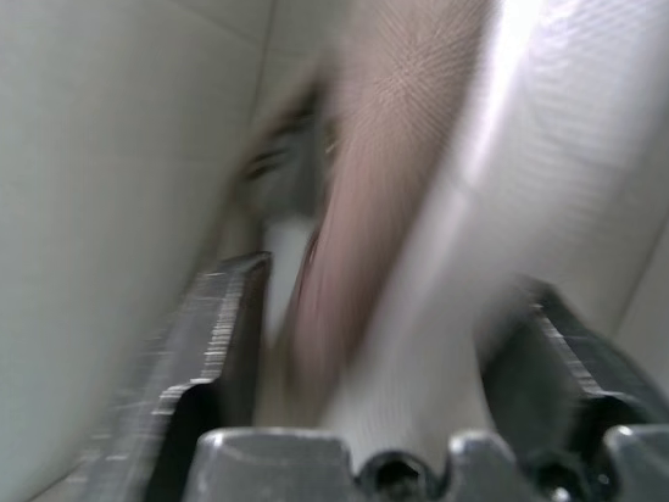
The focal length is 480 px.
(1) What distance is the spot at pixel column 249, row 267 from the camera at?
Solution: around 83 mm
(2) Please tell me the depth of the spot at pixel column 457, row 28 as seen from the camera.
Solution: around 66 mm
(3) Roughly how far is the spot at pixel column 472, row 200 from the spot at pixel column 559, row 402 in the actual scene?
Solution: around 32 mm
